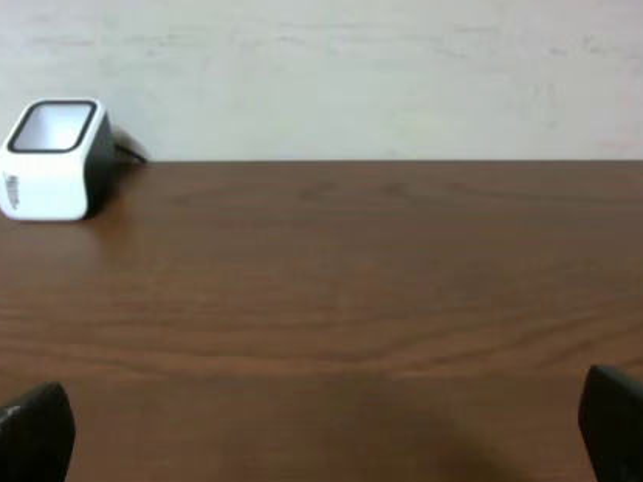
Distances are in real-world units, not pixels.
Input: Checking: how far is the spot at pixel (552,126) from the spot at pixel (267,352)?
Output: Measured in 3D, the distance from the spot at pixel (552,126) to the spot at pixel (267,352) is 460 mm.
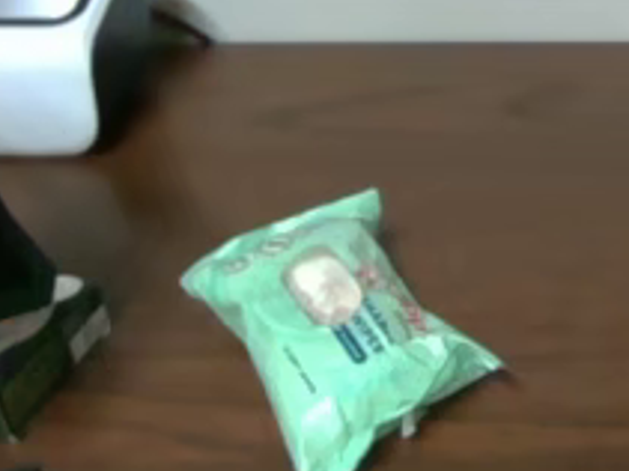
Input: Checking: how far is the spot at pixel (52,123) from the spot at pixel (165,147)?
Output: Measured in 3D, the distance from the spot at pixel (52,123) to the spot at pixel (165,147) is 54 mm.
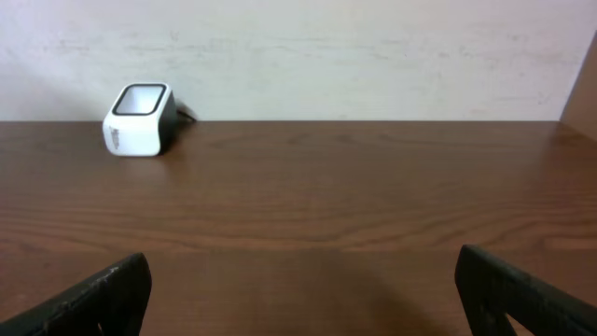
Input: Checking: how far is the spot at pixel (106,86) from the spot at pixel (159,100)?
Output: Measured in 3D, the distance from the spot at pixel (106,86) to the spot at pixel (159,100) is 166 mm.
